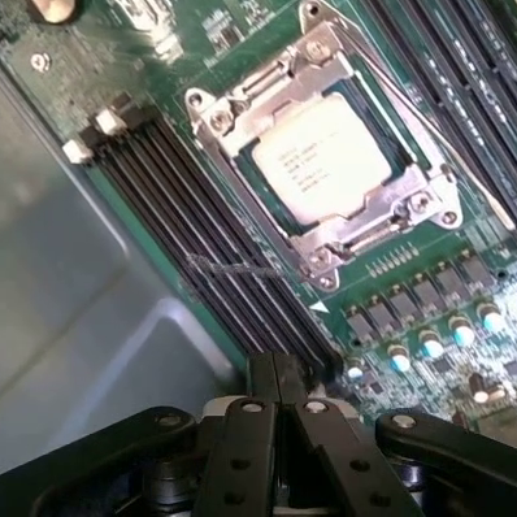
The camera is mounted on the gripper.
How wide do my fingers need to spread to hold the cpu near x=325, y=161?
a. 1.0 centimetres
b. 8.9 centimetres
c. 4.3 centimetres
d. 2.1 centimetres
c

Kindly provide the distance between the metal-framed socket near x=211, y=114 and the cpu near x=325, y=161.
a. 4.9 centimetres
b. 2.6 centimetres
a

